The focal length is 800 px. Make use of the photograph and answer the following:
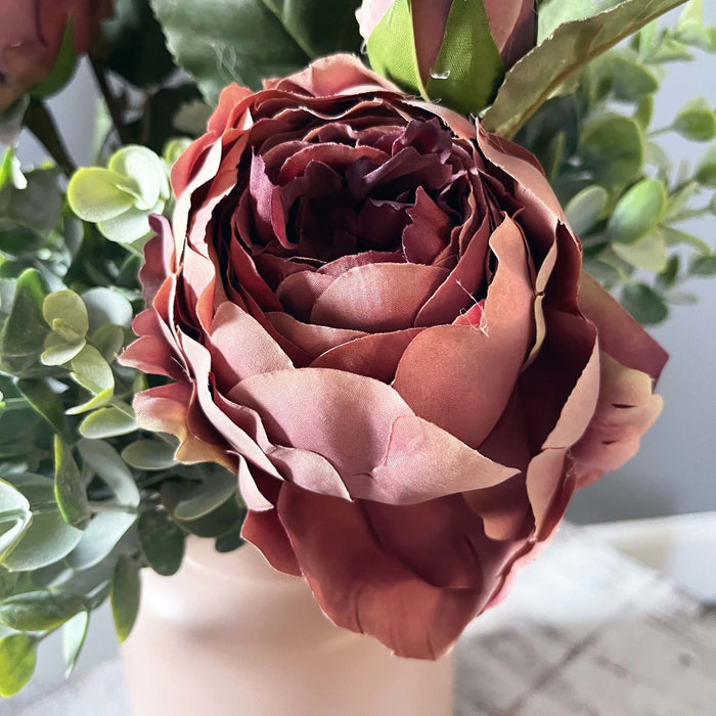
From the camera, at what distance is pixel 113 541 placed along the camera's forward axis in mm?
234

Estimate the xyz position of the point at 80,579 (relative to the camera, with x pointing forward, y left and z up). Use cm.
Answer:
(25, 8, -7)

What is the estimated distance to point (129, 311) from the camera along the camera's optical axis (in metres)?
0.22

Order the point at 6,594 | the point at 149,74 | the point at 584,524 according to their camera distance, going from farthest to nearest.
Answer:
the point at 584,524 → the point at 149,74 → the point at 6,594

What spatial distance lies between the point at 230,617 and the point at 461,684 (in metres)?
0.20

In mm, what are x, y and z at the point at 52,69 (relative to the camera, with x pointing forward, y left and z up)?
(243, 92, 87)

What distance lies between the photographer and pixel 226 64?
0.24 metres

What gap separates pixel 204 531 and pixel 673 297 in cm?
20

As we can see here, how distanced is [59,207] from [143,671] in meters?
0.19

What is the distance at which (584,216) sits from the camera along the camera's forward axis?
0.82 ft

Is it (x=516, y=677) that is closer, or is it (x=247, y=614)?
(x=247, y=614)

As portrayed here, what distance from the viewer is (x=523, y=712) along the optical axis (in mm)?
428

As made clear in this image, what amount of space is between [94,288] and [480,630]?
0.34 m

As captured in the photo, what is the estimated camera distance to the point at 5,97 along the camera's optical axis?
0.78 feet

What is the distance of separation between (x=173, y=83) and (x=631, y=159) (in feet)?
0.58

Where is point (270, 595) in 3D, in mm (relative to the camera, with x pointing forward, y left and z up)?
(288, 31, -85)

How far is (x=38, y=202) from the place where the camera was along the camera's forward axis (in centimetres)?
23

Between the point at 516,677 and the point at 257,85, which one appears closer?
the point at 257,85

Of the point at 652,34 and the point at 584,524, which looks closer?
the point at 652,34

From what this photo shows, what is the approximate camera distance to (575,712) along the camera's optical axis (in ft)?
1.40

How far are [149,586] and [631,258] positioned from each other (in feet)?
0.69

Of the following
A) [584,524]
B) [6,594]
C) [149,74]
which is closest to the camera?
[6,594]

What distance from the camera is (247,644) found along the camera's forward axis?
11.5 inches
